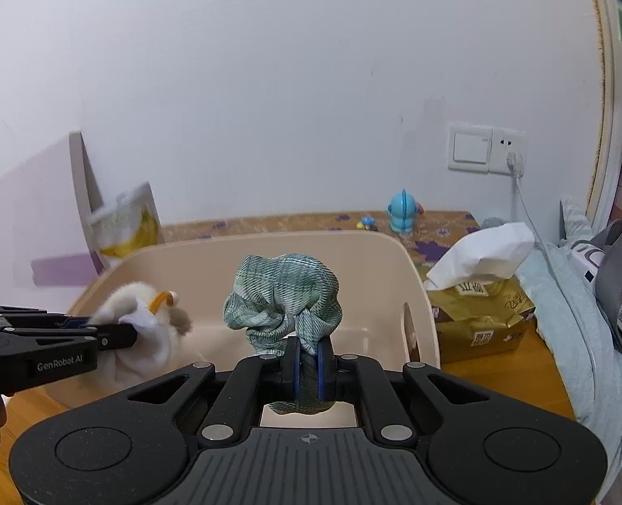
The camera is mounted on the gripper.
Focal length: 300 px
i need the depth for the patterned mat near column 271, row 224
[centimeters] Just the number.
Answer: 57.1
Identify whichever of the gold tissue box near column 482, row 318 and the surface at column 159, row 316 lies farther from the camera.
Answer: gold tissue box near column 482, row 318
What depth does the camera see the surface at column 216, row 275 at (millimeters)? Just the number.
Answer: 314
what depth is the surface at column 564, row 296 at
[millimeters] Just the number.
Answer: 298
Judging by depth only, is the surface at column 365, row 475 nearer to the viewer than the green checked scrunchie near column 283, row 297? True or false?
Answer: true
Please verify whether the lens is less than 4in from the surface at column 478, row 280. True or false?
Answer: false
